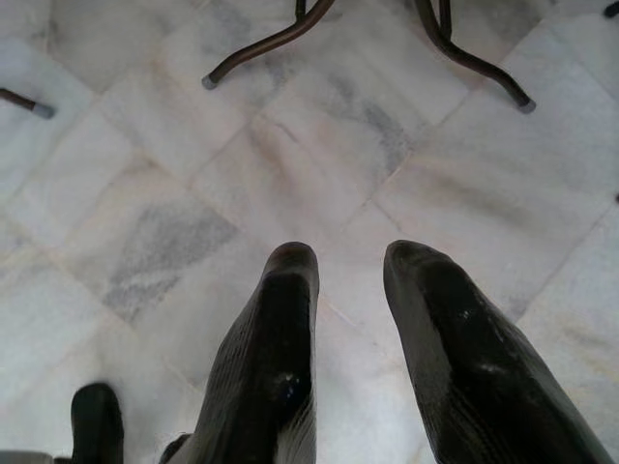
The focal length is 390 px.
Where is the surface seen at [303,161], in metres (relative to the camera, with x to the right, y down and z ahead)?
(-0.008, -0.121, 0.745)

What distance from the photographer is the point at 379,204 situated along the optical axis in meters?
0.719

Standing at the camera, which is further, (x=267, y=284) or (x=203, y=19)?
(x=203, y=19)

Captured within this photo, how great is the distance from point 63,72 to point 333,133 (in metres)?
0.605

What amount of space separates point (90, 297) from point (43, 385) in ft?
0.513

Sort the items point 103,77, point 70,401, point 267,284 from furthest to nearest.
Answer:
point 103,77
point 70,401
point 267,284

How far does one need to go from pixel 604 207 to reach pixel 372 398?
55.9cm

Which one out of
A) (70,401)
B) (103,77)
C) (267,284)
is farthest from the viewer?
(103,77)

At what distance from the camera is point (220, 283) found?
68.1cm

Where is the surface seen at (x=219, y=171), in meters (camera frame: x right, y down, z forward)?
(-0.168, -0.102, 0.742)

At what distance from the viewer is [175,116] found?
0.784 m

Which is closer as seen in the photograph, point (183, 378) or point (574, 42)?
point (183, 378)

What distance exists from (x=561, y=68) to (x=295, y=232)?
68.5cm

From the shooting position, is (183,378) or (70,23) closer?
(183,378)

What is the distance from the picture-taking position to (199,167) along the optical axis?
0.746 metres

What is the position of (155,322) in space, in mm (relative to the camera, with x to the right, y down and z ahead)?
(-261, 167, 666)

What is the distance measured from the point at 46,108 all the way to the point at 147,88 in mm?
207

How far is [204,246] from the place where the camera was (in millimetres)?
701

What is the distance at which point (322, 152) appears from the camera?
2.463 ft

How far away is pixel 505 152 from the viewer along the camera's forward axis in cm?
75.5

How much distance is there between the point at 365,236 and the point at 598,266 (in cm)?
42.0

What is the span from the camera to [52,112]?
80.6 centimetres

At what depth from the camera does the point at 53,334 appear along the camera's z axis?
0.666 m
